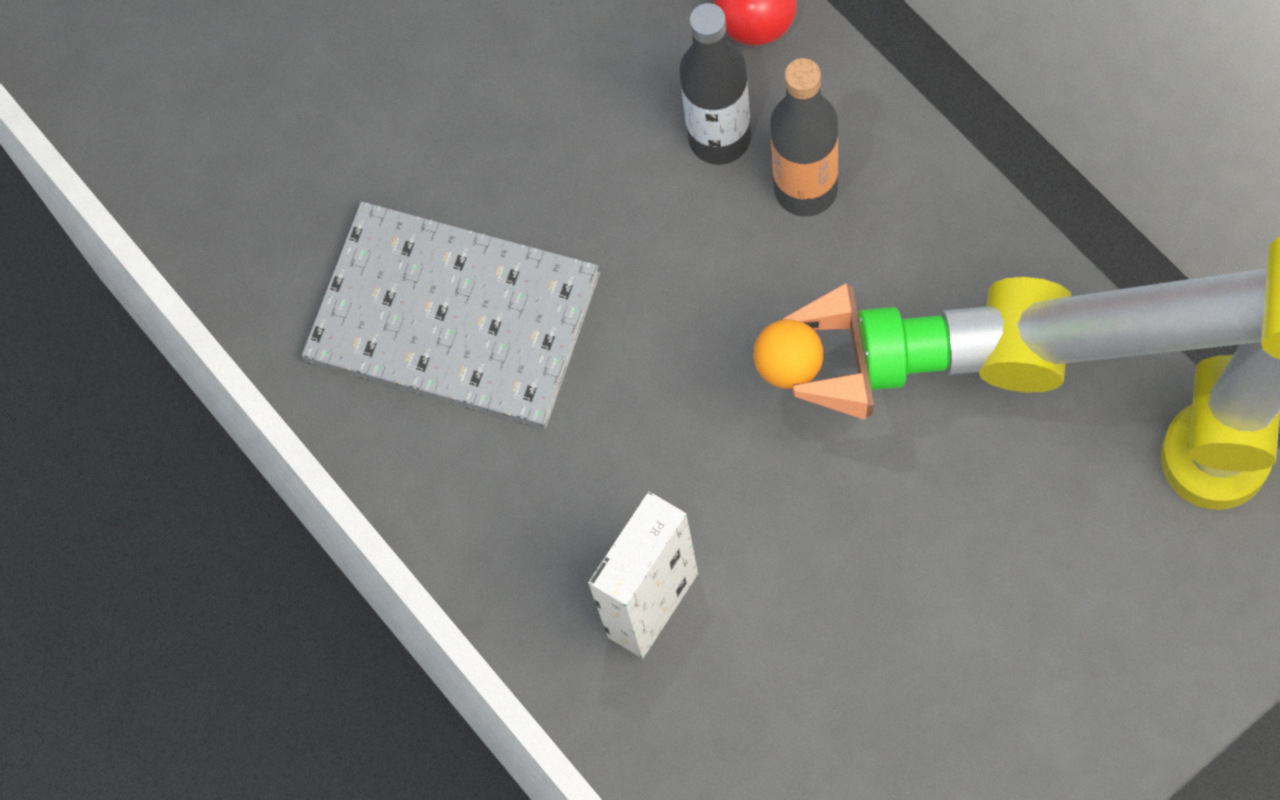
What's the camera depth reading for the box at (645, 575)?
Options: 1.99 metres | 8.65 metres | 4.15 metres
1.99 metres
How long would a straight line from the book at (452, 315) to the box at (645, 575) be?
Options: 0.20 metres | 0.39 metres | 0.10 metres | 0.76 metres
0.39 metres
I need to know: is the bottle at (804, 143) nearer the camera than the surface at (14, 314) is?
Options: Yes | No
Yes
I need the actual distance from the bottle at (804, 143) to the surface at (559, 629), not the on-screen one.
Options: 0.30 metres | 0.78 metres | 0.48 metres | 0.18 metres
0.48 metres
How far off is the surface at (350, 267) from whoever took this picture?
Options: 2.29 metres | 3.57 metres | 0.94 metres | 1.47 metres
2.29 metres
